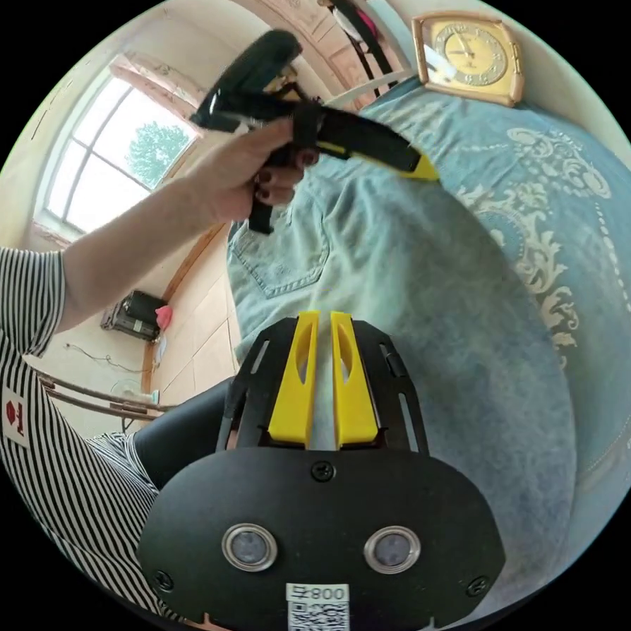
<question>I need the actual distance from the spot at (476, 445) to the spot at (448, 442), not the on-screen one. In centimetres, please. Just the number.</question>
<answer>2.6</answer>
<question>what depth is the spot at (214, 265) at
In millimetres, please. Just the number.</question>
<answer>2426</answer>
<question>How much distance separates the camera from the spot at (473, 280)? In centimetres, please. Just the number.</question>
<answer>16.2</answer>
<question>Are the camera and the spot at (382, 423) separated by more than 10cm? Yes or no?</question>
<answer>no</answer>
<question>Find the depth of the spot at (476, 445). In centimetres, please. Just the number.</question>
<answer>10.7</answer>
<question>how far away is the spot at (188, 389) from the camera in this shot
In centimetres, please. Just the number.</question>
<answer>178.5</answer>
